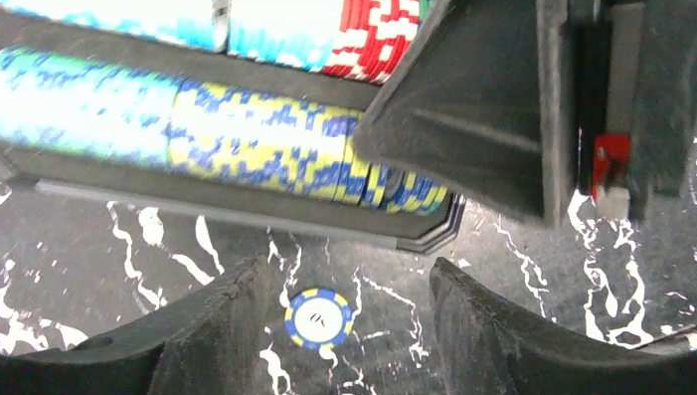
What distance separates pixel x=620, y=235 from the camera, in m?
0.250 meters
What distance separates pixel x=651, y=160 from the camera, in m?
0.084 meters
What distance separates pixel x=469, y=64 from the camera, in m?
0.109 meters
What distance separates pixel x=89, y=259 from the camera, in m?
0.243 meters
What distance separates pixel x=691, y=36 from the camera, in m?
0.069 meters
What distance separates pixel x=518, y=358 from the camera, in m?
0.069 meters
